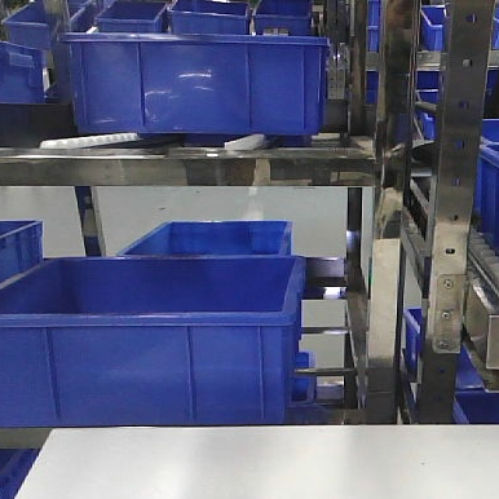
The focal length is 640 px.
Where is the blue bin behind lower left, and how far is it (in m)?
(204, 237), 1.612 m
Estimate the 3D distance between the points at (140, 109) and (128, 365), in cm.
51.0
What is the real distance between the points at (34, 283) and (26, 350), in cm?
21.3
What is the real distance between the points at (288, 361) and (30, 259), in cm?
90.4
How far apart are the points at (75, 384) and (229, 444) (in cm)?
26.1
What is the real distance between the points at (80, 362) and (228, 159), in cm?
37.1
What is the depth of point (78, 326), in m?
0.875
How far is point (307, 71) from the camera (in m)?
1.147
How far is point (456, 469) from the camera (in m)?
0.779
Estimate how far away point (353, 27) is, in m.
1.386
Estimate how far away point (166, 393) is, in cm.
90.9
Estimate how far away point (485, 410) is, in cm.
135.9
